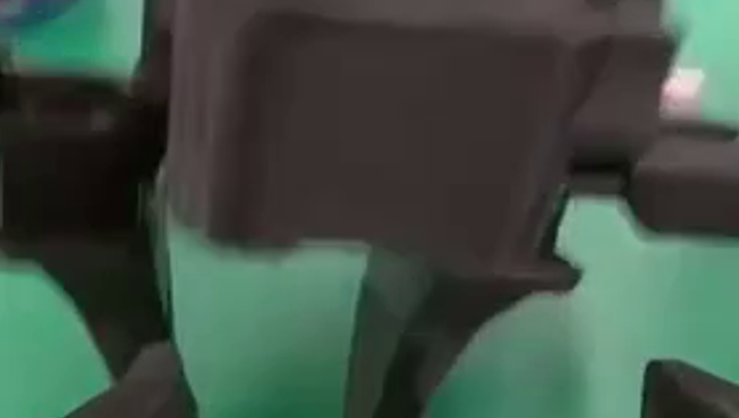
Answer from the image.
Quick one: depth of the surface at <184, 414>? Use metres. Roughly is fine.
The camera is 0.09 m from the surface at <184, 414>.
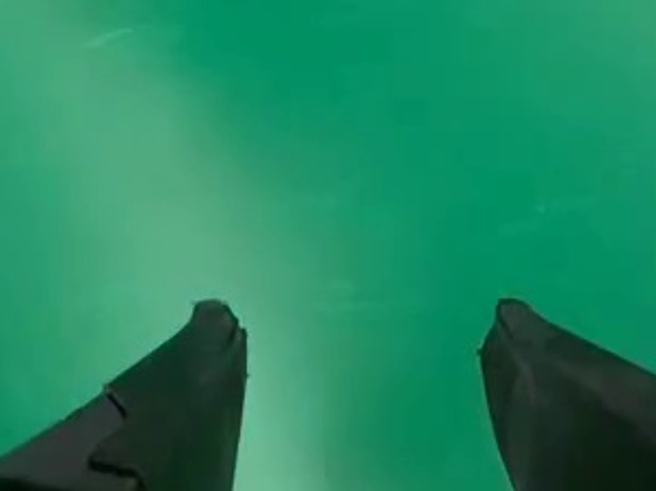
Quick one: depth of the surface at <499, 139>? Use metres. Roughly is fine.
The camera is 0.23 m from the surface at <499, 139>.
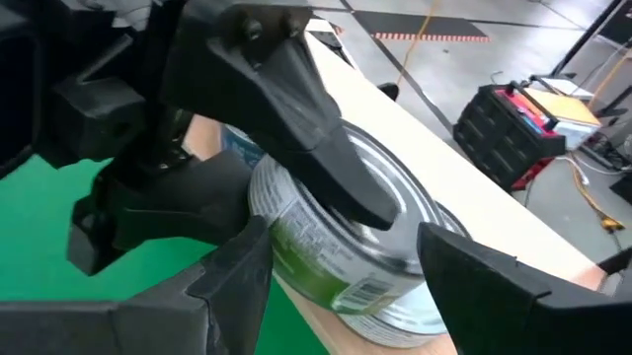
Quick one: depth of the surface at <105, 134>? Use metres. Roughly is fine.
The camera is 0.10 m from the surface at <105, 134>.
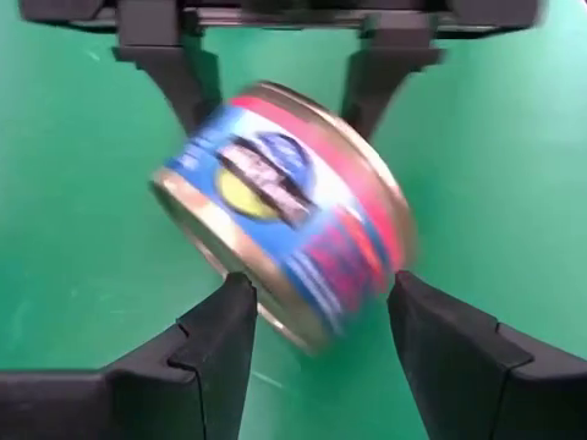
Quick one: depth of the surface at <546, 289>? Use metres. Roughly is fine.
The camera is 0.16 m from the surface at <546, 289>.
